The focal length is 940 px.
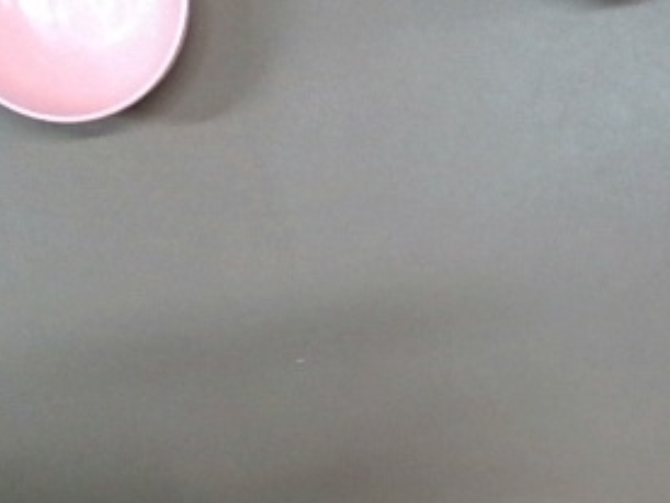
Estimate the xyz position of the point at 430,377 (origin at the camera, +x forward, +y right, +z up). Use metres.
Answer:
(0.575, 0.059, -0.078)

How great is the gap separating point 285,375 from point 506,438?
0.14 m

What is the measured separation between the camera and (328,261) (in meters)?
0.58

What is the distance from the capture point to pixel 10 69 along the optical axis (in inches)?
22.14

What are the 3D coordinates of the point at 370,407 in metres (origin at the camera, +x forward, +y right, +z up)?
(0.582, 0.022, -0.096)

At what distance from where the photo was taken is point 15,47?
0.57m

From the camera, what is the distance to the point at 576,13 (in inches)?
21.46

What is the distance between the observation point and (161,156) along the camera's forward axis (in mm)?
589

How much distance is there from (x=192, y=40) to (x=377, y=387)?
0.748ft

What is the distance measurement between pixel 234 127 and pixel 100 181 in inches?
3.39

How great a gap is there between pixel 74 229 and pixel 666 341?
0.36 metres

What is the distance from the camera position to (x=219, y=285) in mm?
590

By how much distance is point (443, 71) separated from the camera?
55.9 centimetres

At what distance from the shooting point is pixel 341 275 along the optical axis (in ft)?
1.90

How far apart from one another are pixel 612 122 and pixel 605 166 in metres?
0.03

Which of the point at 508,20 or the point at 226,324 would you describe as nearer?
the point at 508,20

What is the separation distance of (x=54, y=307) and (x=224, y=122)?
0.505ft

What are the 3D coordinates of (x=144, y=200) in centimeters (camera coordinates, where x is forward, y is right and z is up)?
(59.3, -11.0, 2.8)

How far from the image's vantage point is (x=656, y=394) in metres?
0.55
